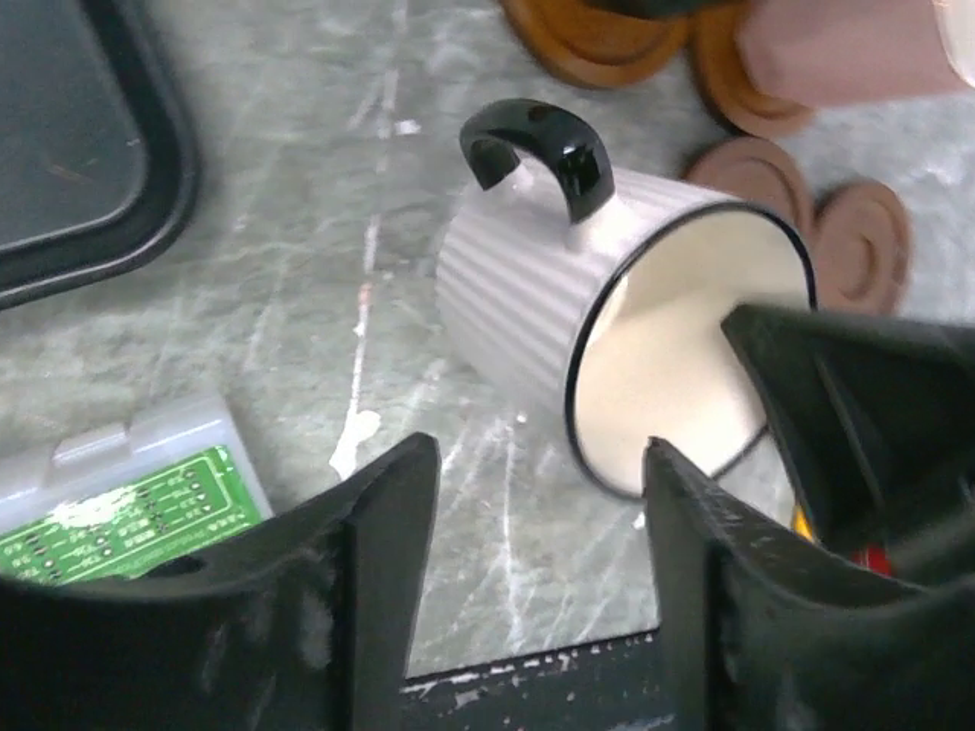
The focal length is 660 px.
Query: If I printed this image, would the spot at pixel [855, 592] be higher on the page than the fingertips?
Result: nope
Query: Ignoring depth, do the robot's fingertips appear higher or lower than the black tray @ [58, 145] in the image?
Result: lower
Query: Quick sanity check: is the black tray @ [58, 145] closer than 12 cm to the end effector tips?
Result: nope
